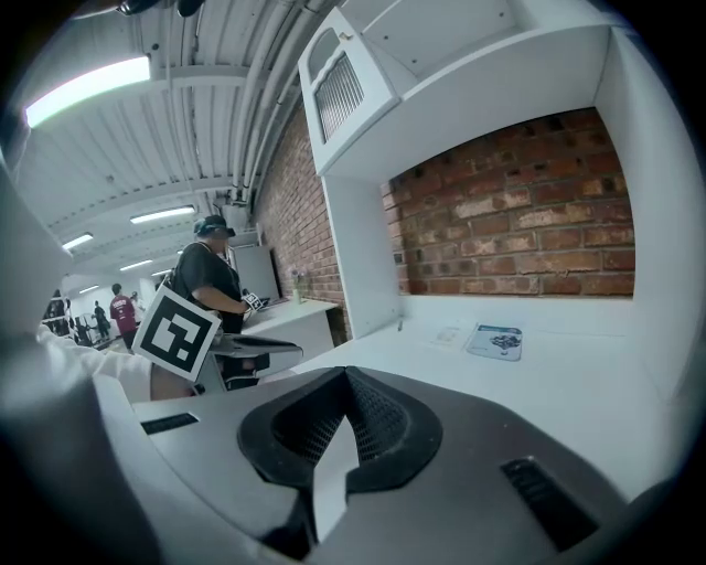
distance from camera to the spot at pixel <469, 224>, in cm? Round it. 43 centimeters.
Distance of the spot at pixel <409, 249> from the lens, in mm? The camera is 618 millimeters from the spot at pixel <409, 249>.
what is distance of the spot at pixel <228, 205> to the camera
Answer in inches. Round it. About 101 inches.
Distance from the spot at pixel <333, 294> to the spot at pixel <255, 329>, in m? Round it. The distance is about 0.55 meters.
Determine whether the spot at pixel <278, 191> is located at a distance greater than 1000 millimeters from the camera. Yes.
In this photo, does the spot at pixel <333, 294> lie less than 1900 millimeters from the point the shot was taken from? Yes.
